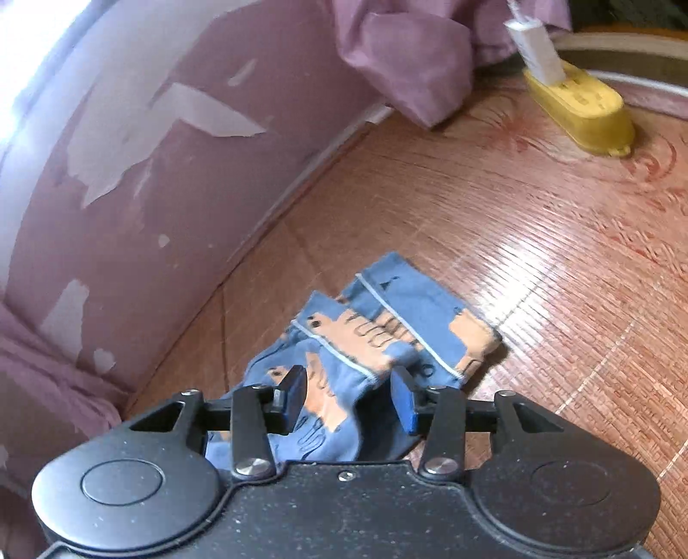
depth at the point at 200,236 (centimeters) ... 54.1
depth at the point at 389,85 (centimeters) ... 32.1
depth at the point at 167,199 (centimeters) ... 49.0
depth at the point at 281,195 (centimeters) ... 55.6
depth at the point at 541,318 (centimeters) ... 14.5
